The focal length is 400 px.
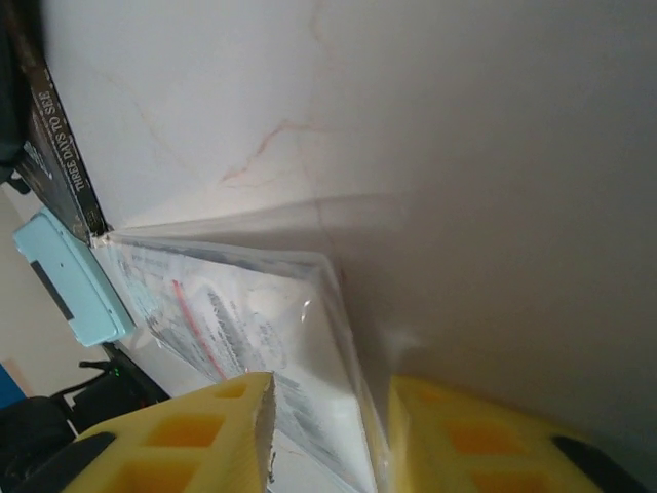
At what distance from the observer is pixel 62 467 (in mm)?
55

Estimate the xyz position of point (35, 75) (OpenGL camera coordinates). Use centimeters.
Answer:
(-12.4, 7.2, -17.0)

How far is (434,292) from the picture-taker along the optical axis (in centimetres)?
7.5

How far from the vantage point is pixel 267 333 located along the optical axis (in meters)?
0.117

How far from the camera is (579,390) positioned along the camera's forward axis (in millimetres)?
63

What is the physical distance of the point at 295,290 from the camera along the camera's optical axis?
0.098 m

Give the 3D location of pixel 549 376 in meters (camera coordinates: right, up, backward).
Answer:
(0.037, -0.022, -0.066)

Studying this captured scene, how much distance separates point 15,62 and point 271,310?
156 mm

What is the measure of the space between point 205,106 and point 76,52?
80mm

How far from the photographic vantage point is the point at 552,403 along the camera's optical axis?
0.068m

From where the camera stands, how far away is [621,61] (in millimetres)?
41

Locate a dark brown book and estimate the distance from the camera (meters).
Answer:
[62,154], 0.195 meters

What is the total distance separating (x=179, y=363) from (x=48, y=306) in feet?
1.813

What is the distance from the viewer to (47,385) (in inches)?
27.31

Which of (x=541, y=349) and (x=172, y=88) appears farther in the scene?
(x=172, y=88)

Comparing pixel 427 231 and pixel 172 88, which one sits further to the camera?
pixel 172 88

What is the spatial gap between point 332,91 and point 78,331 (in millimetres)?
345
